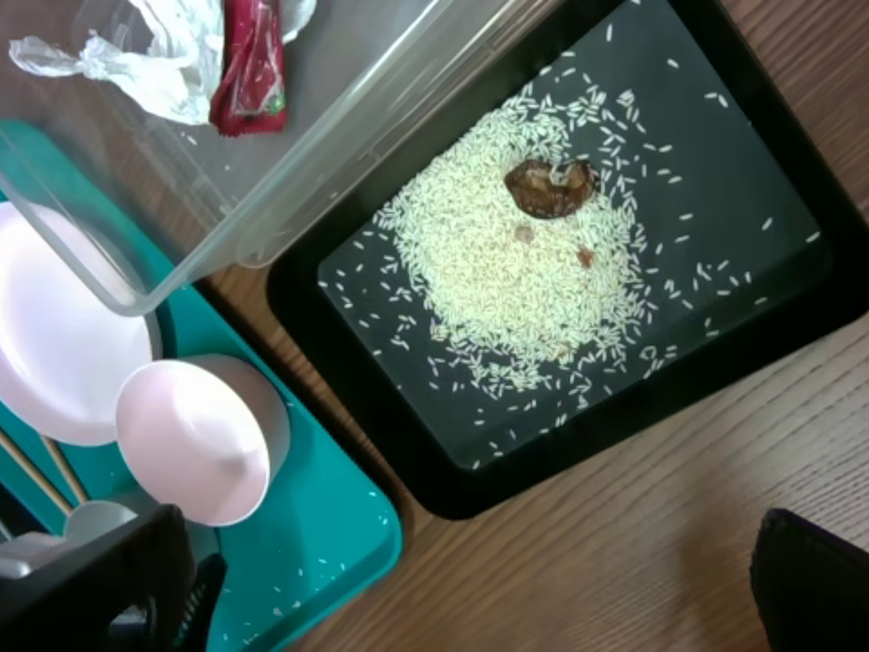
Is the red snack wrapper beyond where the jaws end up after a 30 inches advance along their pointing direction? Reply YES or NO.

NO

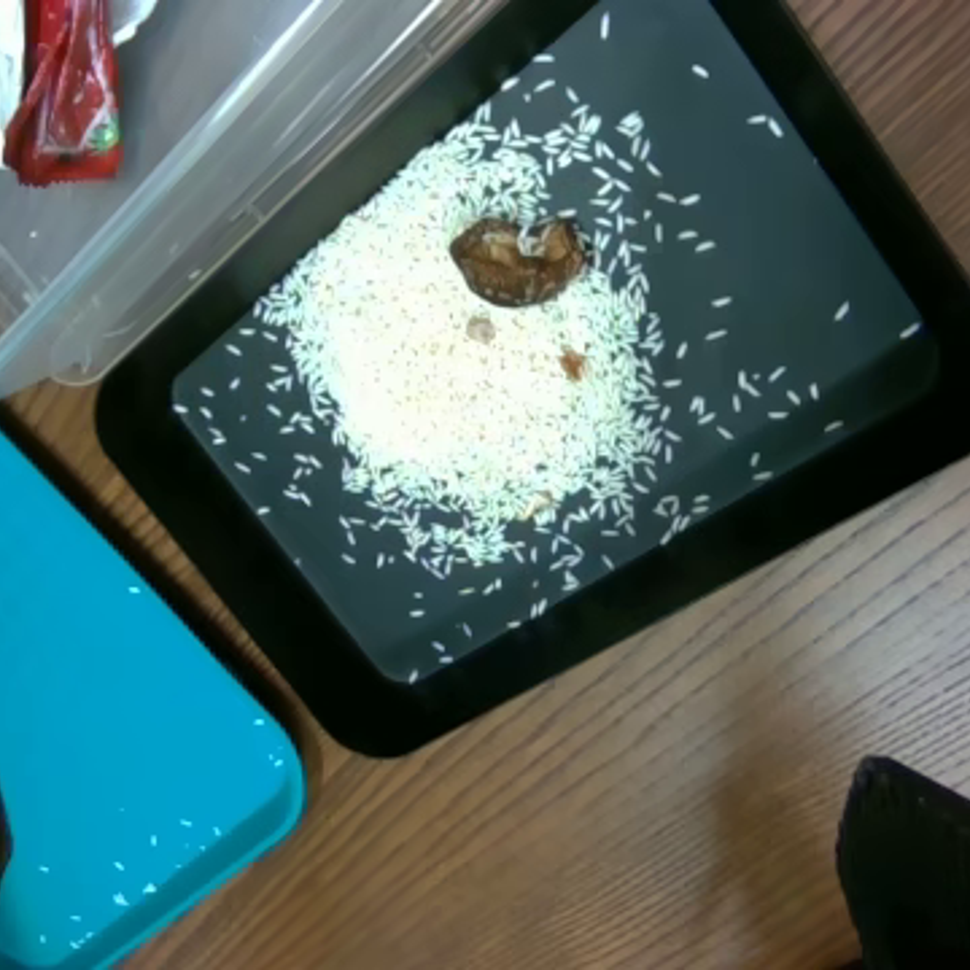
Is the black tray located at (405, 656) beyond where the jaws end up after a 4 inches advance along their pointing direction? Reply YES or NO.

YES

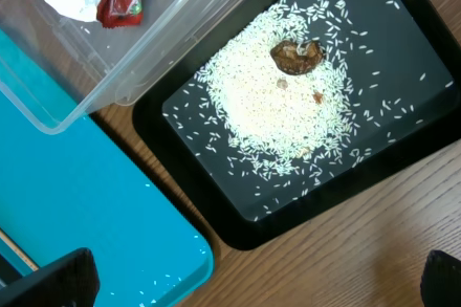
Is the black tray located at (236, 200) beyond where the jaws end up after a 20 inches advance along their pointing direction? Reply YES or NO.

NO

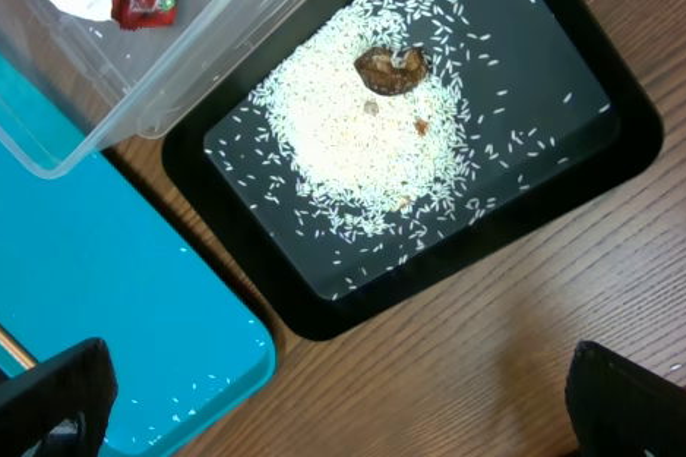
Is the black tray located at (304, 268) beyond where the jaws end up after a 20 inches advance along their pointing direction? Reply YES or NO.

NO

